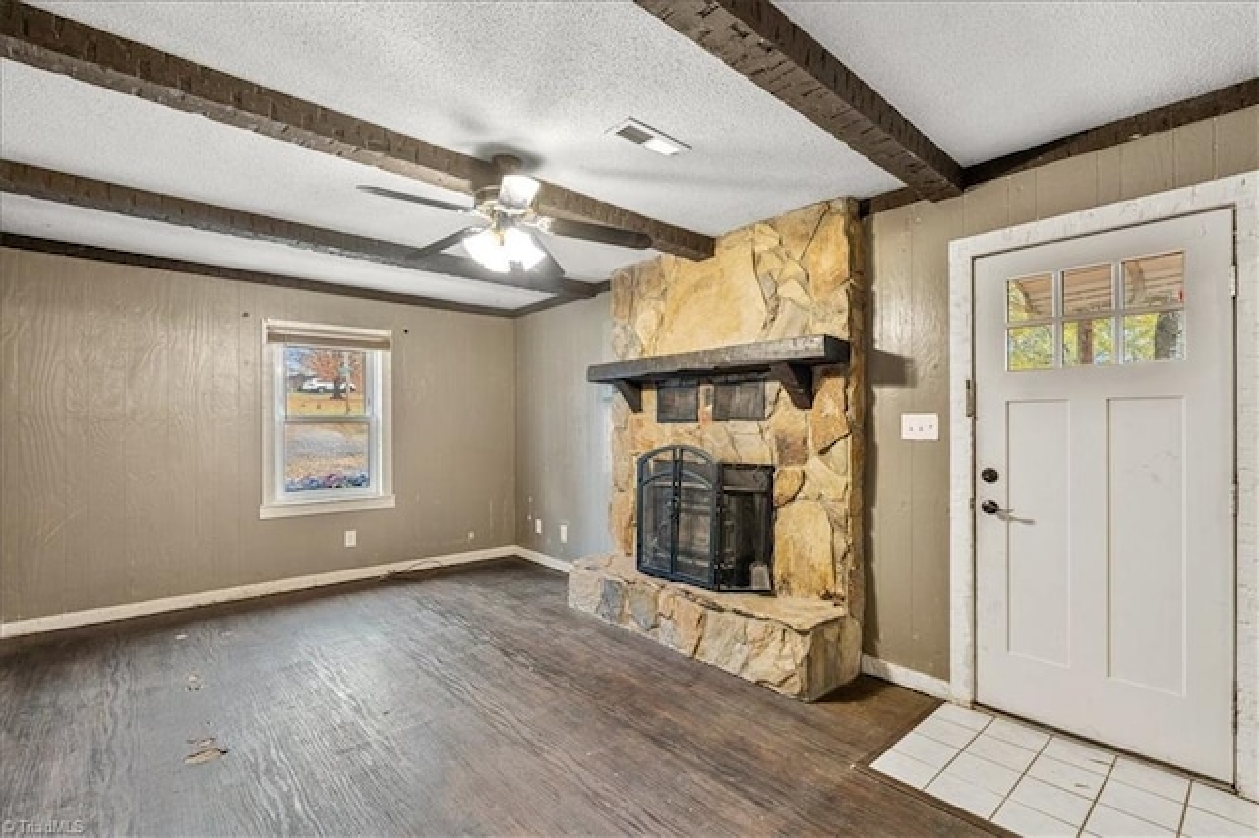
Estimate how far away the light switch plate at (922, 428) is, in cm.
288.7
